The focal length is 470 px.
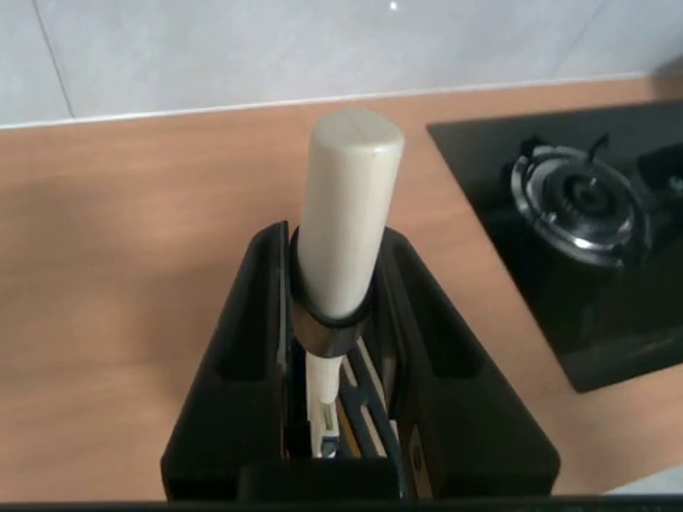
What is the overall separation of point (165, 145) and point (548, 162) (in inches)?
23.06

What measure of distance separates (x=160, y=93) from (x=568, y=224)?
2.011ft

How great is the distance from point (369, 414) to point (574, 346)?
41.7cm

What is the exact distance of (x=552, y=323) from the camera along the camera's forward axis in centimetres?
60.2

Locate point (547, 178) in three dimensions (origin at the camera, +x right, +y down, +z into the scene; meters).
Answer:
(0.313, -0.119, 0.734)

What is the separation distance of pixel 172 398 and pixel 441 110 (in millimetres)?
623

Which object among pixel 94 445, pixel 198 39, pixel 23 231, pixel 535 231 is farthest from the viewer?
pixel 535 231

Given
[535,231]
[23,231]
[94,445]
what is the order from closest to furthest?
1. [94,445]
2. [23,231]
3. [535,231]

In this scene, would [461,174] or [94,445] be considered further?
[461,174]

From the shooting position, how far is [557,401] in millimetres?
557

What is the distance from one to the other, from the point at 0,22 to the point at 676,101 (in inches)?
44.12

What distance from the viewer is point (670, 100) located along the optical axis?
3.090 feet

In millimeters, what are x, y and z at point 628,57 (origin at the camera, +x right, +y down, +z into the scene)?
(530, -369, 901)

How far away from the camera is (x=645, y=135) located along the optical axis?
86.0cm

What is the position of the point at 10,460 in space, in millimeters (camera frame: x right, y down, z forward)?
(-291, 180, 367)

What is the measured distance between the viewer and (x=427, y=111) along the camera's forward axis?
30.62 inches

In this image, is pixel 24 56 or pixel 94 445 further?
pixel 24 56

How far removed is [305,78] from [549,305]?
0.463 meters

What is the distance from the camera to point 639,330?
629 millimetres

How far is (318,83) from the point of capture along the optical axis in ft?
2.276

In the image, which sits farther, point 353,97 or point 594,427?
point 353,97

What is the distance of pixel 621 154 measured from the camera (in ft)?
2.694

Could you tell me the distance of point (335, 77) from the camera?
2.280ft
